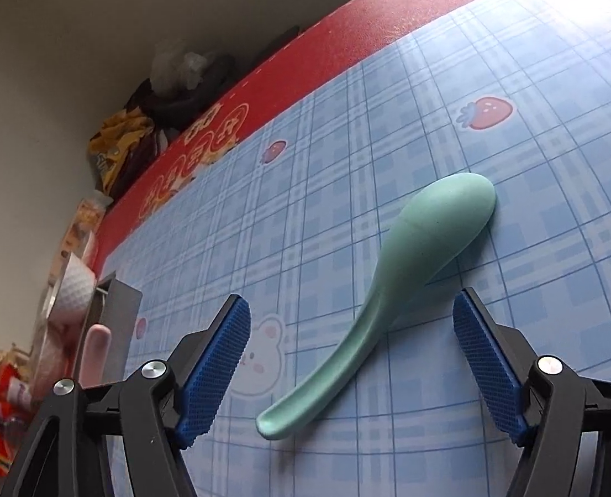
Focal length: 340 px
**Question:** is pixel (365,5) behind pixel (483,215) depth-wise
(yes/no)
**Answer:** Yes

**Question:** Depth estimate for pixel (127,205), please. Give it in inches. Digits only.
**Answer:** 26.4

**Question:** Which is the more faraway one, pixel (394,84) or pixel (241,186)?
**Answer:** pixel (241,186)

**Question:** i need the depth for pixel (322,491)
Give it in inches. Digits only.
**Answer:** 4.7

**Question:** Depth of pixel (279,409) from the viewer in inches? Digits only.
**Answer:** 5.4

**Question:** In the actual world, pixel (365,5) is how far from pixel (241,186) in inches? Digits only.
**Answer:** 10.3

